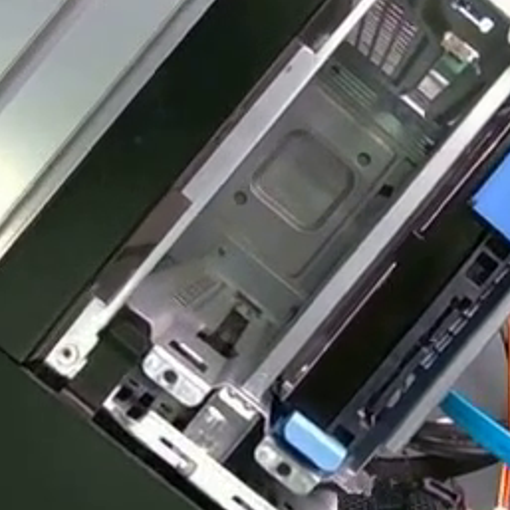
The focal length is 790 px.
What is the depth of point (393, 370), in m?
0.199
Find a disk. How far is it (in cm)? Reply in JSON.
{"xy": [405, 338], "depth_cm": 19.8}
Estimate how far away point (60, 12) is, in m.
0.346
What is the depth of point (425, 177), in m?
0.196
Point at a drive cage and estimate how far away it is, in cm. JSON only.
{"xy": [308, 197], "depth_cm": 34.7}
